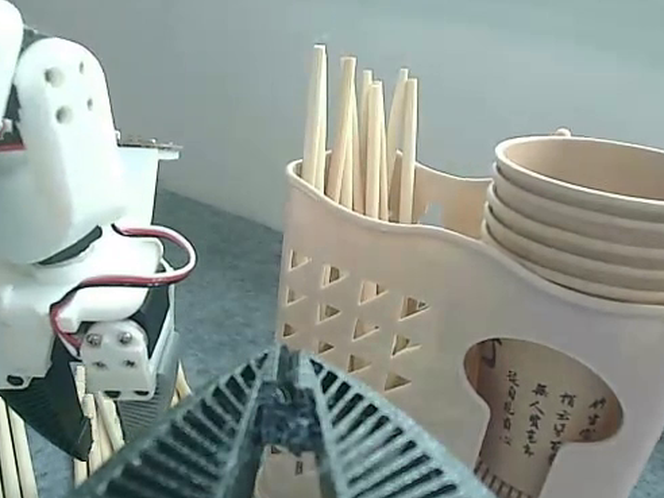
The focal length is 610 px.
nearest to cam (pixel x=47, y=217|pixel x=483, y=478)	pixel x=47, y=217
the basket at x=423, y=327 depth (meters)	0.202
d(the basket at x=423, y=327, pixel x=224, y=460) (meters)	0.119
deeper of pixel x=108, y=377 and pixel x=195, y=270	pixel x=195, y=270
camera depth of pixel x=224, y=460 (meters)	0.093
